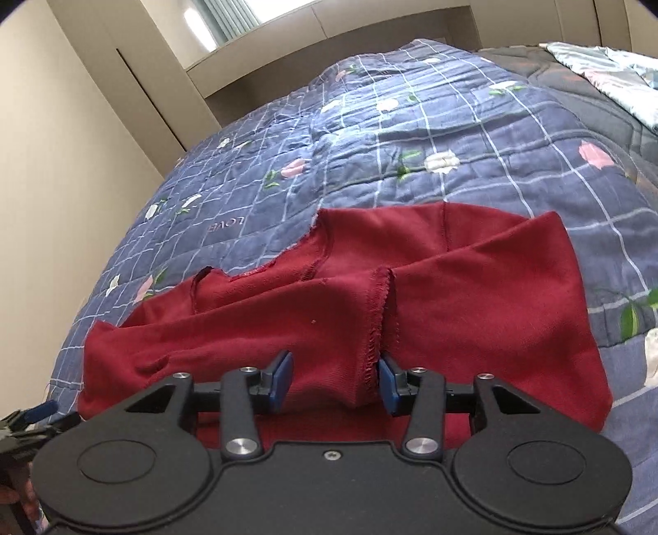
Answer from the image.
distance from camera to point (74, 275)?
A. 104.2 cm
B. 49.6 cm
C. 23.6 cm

A

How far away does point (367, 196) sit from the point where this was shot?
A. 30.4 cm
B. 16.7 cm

A

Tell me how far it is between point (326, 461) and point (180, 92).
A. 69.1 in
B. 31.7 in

A

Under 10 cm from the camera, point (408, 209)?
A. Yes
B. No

B

